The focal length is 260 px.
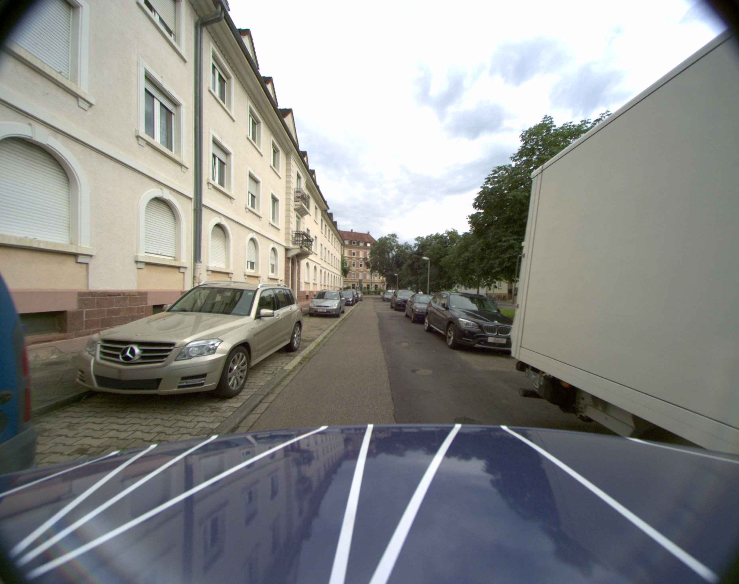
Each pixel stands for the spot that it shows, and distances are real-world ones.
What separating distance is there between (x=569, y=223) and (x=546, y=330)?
1.02 m

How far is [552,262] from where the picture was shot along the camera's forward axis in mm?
2568

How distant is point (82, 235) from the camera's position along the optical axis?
5.06 meters

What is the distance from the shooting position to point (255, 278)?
12.5 m

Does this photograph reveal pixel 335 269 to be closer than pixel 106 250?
No

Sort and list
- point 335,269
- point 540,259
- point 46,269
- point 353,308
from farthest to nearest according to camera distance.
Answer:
point 335,269 → point 353,308 → point 46,269 → point 540,259

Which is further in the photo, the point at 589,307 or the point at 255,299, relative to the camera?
the point at 255,299

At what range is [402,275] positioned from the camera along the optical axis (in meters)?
47.2

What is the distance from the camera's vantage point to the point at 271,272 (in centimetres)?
1530

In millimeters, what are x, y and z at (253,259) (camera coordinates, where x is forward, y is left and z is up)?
(12678, 5724, 1713)

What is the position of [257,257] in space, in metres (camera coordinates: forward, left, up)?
(12.84, 5.62, 1.87)

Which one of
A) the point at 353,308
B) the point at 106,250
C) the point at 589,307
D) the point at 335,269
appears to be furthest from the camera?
the point at 335,269

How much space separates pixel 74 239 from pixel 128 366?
13.0 feet

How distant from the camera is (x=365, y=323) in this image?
12535 mm

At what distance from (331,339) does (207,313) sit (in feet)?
13.6

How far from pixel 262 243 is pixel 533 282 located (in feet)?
42.8

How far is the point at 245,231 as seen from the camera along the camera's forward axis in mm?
11553

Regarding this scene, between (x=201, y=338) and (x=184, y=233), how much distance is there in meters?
5.95

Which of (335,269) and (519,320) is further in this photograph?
(335,269)

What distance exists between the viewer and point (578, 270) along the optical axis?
2.22 metres

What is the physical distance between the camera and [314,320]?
13.5 metres

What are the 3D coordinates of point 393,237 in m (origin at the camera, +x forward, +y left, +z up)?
(54.43, -4.61, 12.13)

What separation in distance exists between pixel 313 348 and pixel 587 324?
639 centimetres
